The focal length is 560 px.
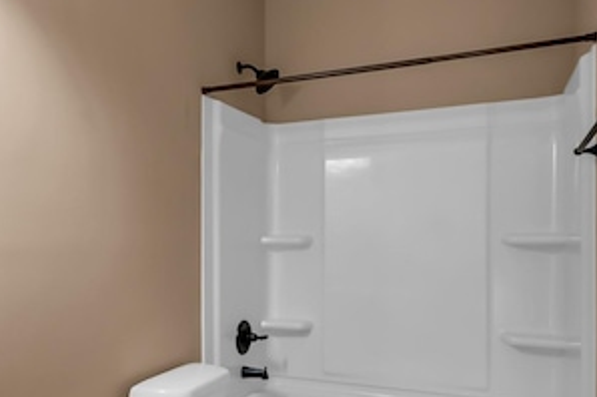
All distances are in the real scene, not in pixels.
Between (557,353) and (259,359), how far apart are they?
1.42 metres

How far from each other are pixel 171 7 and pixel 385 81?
4.17ft

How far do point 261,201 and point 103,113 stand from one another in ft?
4.41

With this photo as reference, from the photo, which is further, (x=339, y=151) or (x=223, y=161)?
(x=339, y=151)

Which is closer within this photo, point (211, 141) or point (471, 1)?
point (211, 141)

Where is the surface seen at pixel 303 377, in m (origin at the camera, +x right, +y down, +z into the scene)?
(0.01, 0.99, 3.04)

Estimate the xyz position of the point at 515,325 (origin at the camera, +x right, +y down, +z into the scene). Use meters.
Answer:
(1.01, 0.61, 2.77)

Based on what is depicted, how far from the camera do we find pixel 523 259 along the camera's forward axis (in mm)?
2792

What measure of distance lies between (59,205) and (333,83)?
1.90 meters

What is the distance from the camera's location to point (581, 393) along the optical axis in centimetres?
212

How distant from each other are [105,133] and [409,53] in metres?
1.81

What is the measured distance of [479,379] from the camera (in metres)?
2.77

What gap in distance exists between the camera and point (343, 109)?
3.17 m

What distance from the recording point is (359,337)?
2.99 metres

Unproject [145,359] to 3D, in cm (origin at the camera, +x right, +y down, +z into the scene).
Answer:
(-59, 61, 203)

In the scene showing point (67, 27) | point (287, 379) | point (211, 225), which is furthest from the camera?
point (287, 379)

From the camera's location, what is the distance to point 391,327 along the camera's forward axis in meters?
2.94

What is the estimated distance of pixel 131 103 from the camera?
6.70 ft

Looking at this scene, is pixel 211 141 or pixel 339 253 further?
pixel 339 253

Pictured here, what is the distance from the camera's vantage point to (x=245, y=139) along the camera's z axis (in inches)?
114

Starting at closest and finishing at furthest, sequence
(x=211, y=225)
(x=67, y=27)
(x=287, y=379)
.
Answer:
(x=67, y=27) < (x=211, y=225) < (x=287, y=379)

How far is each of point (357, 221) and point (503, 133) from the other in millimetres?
818

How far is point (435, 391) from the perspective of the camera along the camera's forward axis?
2.82 m
